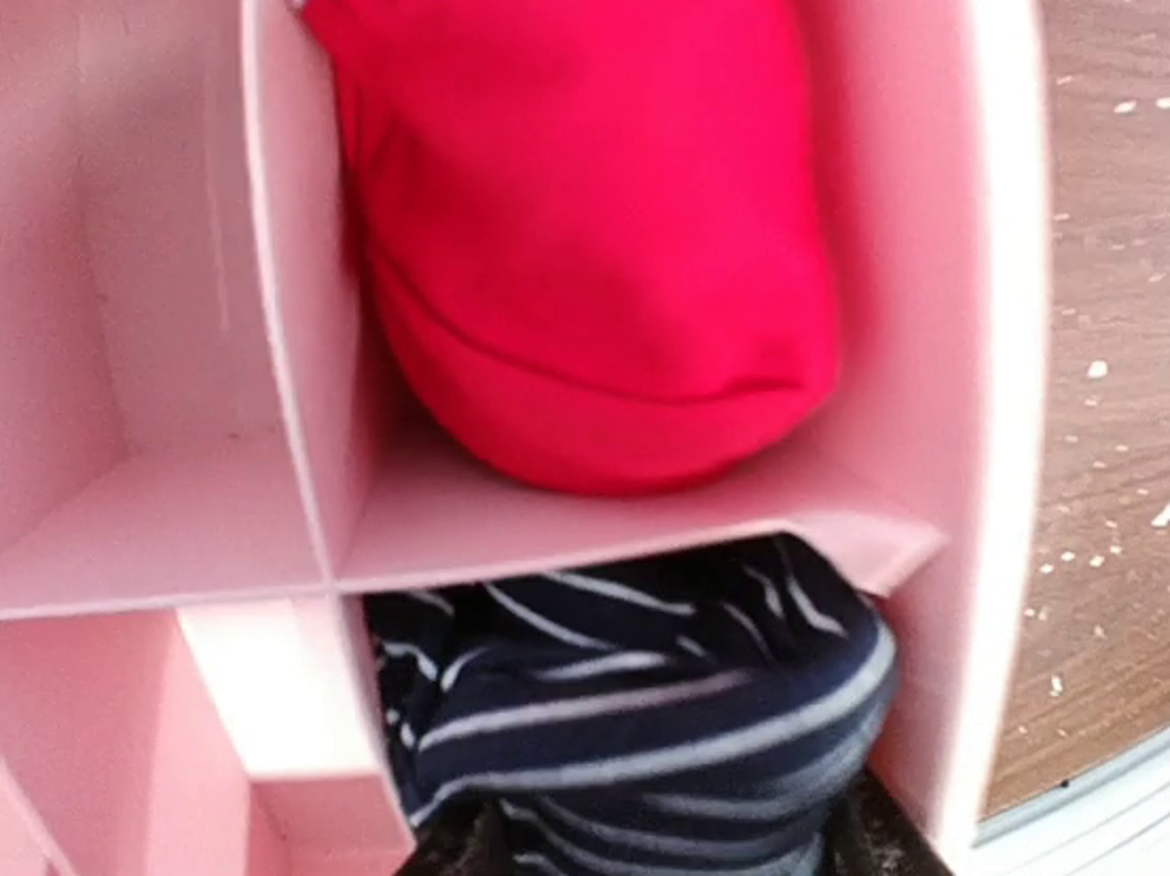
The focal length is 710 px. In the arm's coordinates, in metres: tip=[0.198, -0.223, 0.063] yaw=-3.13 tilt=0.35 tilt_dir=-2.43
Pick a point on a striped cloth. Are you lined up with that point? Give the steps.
Striped cloth: pixel (663, 718)
Where the gripper would land: (682, 775)
Offset right in the picture ~ -0.007 m
Offset up in the picture ~ 0.024 m
Picture right, in the arm's axes = (cos(yaw), sin(yaw)) = (cos(-3.13), sin(-3.13)) = (-1.000, -0.012)
Picture up, in the arm's axes = (-sin(yaw), cos(yaw)) = (0.012, -1.000)
Move = offset right * picture right + offset up * picture up = -0.007 * (-1.000, -0.012) + 0.024 * (0.012, -1.000) = (0.007, -0.024) m
New position = tip + move = (0.198, -0.223) + (0.007, -0.024) = (0.205, -0.247) m
Distance to move = sqrt(0.007**2 + (-0.024)**2) = 0.025 m
Lined up (within 0.02 m)? 0.025 >= 0.02, so no
